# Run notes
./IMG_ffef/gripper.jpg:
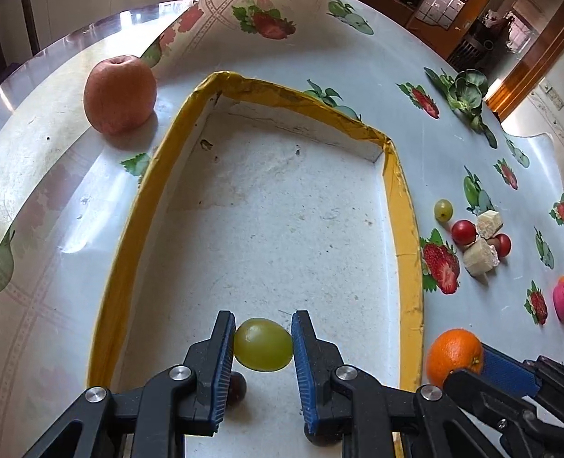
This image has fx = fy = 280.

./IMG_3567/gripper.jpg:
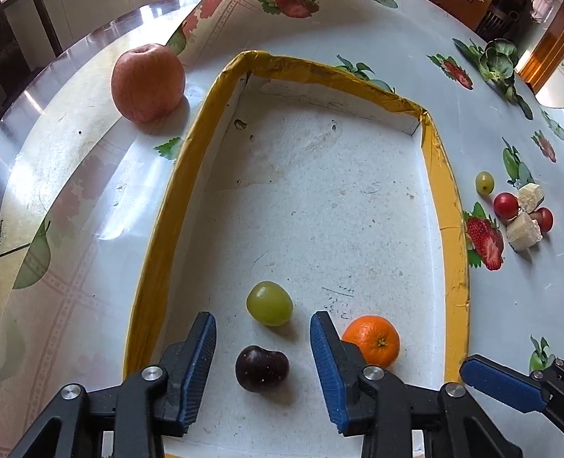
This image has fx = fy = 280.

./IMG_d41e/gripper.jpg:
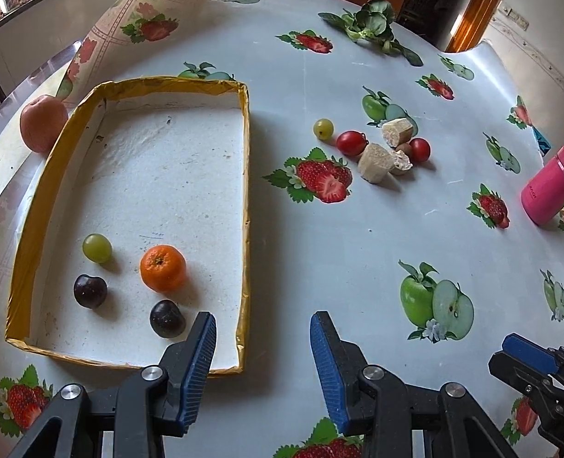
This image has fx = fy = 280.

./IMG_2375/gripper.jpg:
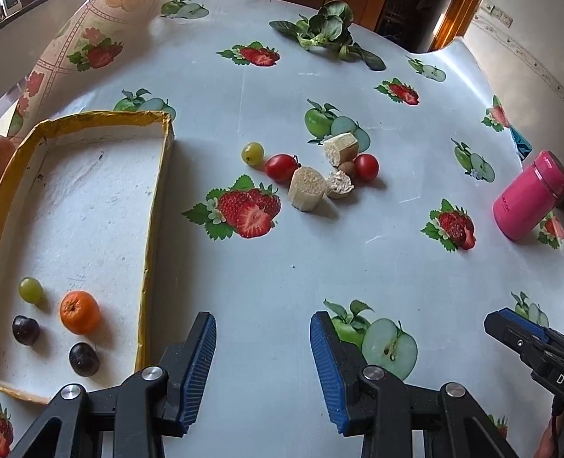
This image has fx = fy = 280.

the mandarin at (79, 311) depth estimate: 0.17 m
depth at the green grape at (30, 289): 0.17 m
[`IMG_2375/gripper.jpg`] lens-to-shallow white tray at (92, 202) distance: 0.25 m
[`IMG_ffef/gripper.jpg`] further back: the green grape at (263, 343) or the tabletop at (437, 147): The tabletop
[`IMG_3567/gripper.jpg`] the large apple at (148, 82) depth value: 0.19 m
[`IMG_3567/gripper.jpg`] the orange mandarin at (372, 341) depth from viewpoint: 0.14 m
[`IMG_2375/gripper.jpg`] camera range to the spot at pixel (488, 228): 0.32 m
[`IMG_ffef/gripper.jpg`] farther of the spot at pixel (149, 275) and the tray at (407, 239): The tray at (407, 239)
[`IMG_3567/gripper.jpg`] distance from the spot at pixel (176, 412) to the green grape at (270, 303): 0.09 m
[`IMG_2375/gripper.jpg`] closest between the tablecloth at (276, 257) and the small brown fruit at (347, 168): The tablecloth
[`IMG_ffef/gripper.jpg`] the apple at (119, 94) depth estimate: 0.18 m
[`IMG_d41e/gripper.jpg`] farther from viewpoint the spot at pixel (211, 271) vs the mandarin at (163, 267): The spot at pixel (211, 271)
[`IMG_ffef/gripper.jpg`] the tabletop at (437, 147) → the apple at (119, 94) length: 0.38 m
